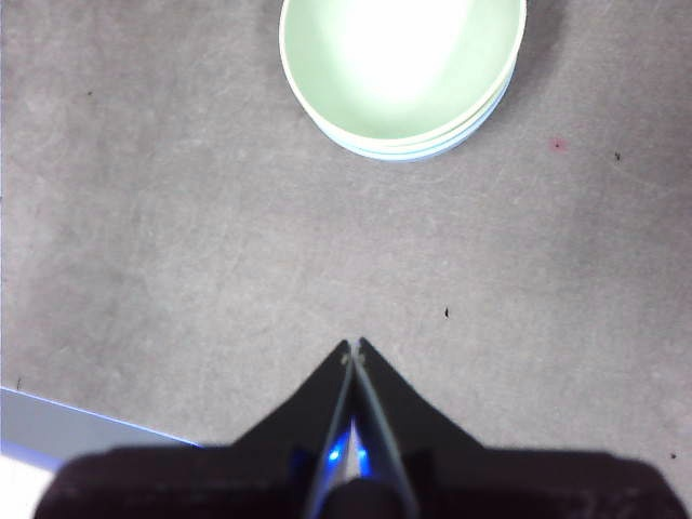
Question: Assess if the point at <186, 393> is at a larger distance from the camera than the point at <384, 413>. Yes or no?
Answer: Yes

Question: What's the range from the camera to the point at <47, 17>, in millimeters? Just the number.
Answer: 438

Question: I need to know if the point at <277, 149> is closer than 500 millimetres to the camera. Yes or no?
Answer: Yes

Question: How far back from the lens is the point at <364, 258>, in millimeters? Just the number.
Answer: 349

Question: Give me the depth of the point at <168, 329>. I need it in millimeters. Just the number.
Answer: 376

